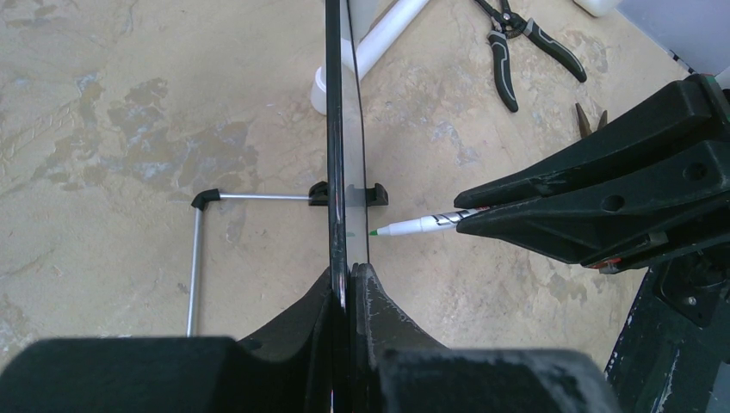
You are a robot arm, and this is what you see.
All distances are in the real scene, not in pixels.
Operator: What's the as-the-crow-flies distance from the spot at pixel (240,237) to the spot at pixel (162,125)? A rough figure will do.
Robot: They're about 13 cm apart.
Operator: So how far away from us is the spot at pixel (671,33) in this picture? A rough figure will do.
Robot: The depth is 53 cm.
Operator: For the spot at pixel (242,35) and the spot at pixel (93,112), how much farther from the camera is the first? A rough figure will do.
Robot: It's 5 cm deeper.
